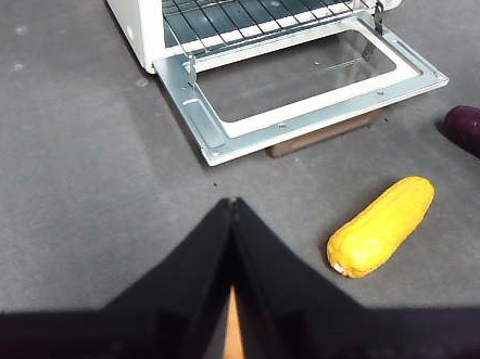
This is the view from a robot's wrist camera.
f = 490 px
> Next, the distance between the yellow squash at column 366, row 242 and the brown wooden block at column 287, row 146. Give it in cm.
Approximately 13.9 cm
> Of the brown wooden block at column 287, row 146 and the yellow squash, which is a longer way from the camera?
The brown wooden block
